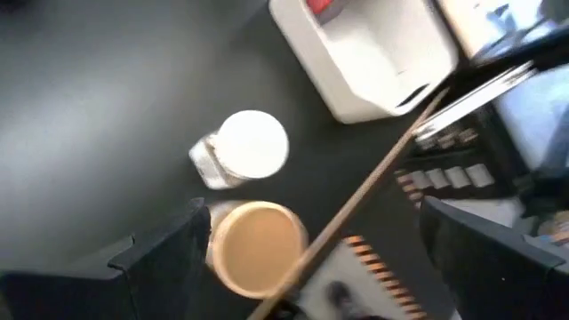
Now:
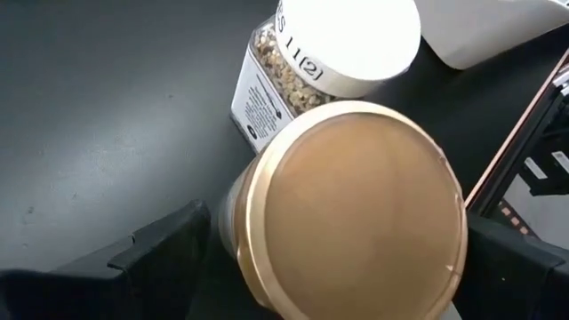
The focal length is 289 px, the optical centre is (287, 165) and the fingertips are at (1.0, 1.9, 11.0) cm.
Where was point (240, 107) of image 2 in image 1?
[195, 158]
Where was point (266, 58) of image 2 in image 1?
[211, 151]
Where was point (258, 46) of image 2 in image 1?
[208, 144]
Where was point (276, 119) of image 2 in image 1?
[216, 176]
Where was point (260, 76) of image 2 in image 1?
[208, 156]
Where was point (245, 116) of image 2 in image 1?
[199, 162]
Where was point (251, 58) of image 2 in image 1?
[203, 146]
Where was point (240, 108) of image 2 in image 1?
[195, 159]
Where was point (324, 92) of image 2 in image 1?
[236, 176]
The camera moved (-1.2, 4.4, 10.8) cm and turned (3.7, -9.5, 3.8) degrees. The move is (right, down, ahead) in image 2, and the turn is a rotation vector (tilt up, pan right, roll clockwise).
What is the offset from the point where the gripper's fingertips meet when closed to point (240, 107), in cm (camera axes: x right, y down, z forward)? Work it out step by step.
In image 1: (195, 158)
Lens distortion: small
Without the rotation = (195, 158) rotated by (-3.7, 9.5, -3.8) degrees = (246, 181)
Disparity in y = 181 - 107 = 74 px
Pixels from centre = 181 - 165 = 16 px
Depth = (focal length * move down - pixels from centre * move ahead) / disparity = (289 * 4.4 - 16 * 10.8) / 74 = (1271.6 - 172.8) / 74 = 1098.8 / 74 = 14.8 cm
Right of the camera = (x - centre x) * depth / focal length = (240 - 287) * 14.8 / 289 = -2.4 cm
Down from the camera = (y - centre y) * depth / focal length = (107 - 165) * 14.8 / 289 = -3.0 cm
Offset = (right, down, depth) - fingertips = (-2.4, -3.0, 14.8) - (1.0, 1.9, 11.0) = (-3.4, -4.9, 3.8) cm
Is that point where the fingertips would close? no
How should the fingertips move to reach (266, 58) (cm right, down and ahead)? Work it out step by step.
In image 1: (211, 151)
Lens distortion: small
Without the rotation = (211, 151) rotated by (-3.7, 9.5, -3.8) degrees = (260, 173)
Disparity in y = 173 - 58 = 115 px
Pixels from centre = 173 - 165 = 8 px
Depth = (focal length * move down - pixels from centre * move ahead) / disparity = (289 * 4.4 - 8 * 10.8) / 115 = (1271.6 - 86.4) / 115 = 1185.2 / 115 = 10.3 cm
Right of the camera = (x - centre x) * depth / focal length = (266 - 287) * 10.3 / 289 = -0.7 cm
Down from the camera = (y - centre y) * depth / focal length = (58 - 165) * 10.3 / 289 = -3.8 cm
Offset = (right, down, depth) - fingertips = (-0.7, -3.8, 10.3) - (1.0, 1.9, 11.0) = (-1.7, -5.7, -0.7) cm
Is that point where the fingertips would close? no
